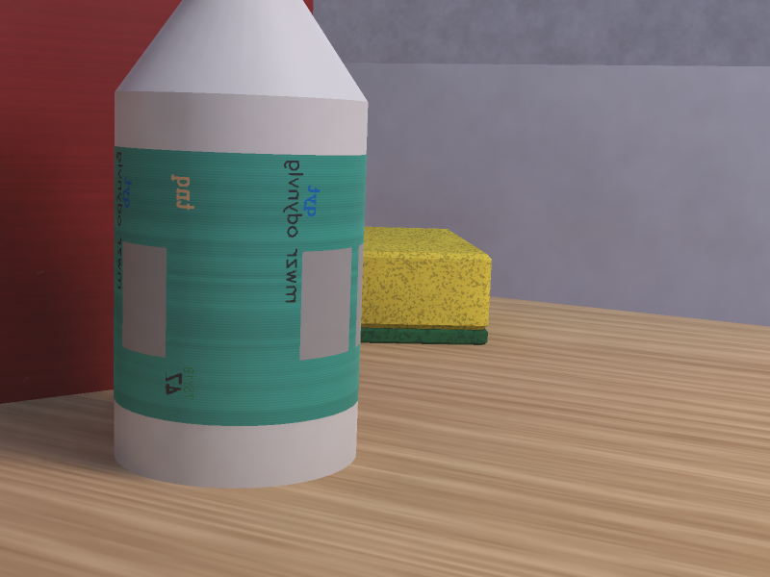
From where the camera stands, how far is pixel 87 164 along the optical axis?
0.336 m

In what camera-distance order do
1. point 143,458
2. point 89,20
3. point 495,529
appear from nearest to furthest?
point 495,529
point 143,458
point 89,20

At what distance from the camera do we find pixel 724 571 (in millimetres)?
222

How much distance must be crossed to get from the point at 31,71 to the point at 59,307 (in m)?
0.070

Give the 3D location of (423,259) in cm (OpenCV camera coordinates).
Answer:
(1.5, -1.2, 43.8)

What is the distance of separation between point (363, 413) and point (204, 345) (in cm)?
8.8

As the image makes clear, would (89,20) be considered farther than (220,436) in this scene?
Yes

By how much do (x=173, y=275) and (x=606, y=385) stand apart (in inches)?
7.17

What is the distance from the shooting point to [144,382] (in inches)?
10.37

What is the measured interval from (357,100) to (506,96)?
1.866ft

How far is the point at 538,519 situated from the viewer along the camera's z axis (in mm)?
247

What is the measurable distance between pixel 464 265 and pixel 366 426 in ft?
0.444

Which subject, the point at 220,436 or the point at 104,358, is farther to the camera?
the point at 104,358

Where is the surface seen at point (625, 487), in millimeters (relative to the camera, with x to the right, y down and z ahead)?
(59, 49, 273)

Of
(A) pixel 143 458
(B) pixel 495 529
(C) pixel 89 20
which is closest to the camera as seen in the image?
(B) pixel 495 529

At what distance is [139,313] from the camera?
263 millimetres

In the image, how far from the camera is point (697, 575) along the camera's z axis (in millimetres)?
219

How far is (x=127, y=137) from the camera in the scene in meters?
0.261

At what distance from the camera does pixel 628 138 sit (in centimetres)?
78.2

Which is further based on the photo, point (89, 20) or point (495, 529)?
point (89, 20)

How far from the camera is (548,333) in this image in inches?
18.87

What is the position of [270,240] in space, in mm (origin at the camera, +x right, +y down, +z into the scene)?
(-26, -11, 254)

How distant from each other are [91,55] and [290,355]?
0.424 ft
